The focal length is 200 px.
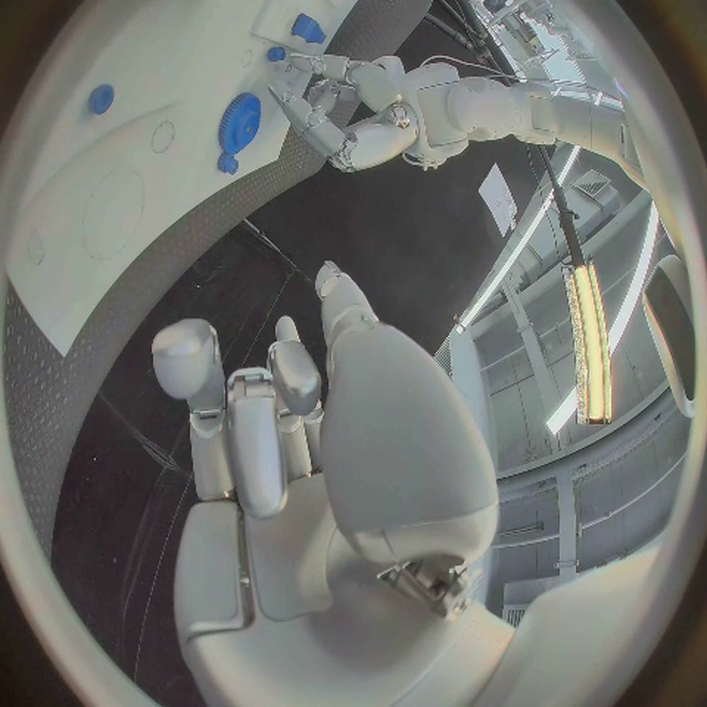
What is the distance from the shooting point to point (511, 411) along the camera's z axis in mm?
2162

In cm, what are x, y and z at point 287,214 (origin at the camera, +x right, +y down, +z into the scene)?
(-30.0, -56.6, 89.6)

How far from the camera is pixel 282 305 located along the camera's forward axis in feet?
2.911

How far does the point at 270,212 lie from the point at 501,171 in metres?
1.349

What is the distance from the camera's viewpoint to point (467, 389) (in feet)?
7.228

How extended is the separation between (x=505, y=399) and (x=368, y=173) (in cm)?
290.8

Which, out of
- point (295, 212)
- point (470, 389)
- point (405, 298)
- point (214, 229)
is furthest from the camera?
point (470, 389)

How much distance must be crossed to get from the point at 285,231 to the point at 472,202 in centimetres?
105.2

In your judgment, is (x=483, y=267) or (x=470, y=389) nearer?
(x=483, y=267)

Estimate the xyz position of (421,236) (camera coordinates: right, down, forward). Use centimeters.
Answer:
(41.1, -51.1, 97.5)

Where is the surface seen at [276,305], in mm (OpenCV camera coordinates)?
(-323, -173, 866)

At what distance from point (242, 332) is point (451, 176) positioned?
1213 mm

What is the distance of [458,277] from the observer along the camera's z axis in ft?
3.538

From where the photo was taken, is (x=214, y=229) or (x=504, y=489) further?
(x=504, y=489)

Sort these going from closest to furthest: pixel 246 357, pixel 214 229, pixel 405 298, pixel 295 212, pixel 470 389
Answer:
pixel 214 229, pixel 246 357, pixel 295 212, pixel 405 298, pixel 470 389

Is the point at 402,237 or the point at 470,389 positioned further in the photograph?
the point at 470,389

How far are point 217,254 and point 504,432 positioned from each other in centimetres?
333.3

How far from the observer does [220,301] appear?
2.286ft

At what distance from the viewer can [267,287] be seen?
0.856 meters

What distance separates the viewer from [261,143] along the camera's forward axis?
0.737 feet

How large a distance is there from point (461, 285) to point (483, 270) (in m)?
0.179

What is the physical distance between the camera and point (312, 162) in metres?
0.508

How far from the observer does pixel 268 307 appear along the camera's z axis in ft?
2.757
